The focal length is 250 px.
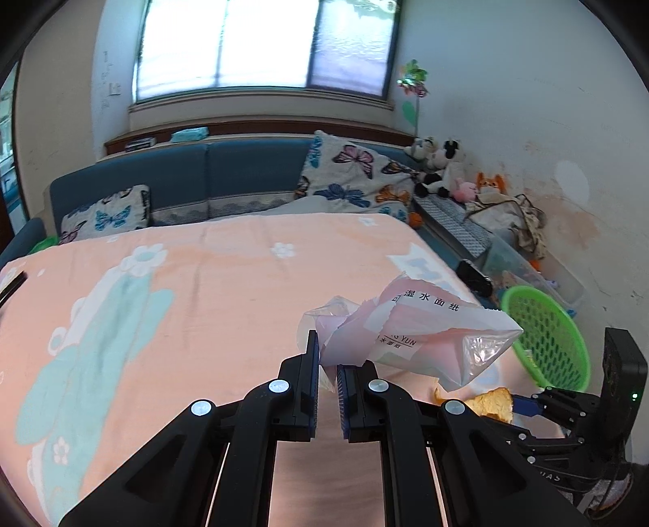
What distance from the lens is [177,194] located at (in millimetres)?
998

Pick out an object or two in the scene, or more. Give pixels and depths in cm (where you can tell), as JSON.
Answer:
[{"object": "peach blanket", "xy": [203, 284], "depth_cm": 32.3}, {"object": "clear storage box", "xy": [521, 262]}, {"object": "blue sofa", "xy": [227, 174], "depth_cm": 103.2}]

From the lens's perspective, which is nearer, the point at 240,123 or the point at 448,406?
the point at 448,406

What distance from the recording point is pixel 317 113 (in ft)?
5.146

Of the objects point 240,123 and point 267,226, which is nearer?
point 267,226

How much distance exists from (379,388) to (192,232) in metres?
0.447

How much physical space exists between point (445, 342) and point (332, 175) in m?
1.082

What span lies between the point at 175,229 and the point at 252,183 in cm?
74.7

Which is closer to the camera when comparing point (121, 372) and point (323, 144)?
point (121, 372)

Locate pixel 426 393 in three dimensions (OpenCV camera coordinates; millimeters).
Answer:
(112, 128, 233)

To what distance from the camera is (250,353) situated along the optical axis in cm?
25.4

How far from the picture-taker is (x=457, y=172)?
1089mm

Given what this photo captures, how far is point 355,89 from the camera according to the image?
1.582 m

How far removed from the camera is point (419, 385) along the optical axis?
0.241 m

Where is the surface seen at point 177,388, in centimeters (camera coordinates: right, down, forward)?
(-14.9, 11.5, 20.4)

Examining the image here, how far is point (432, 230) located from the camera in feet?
3.917

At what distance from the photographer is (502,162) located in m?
0.900

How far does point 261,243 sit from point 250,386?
257 millimetres
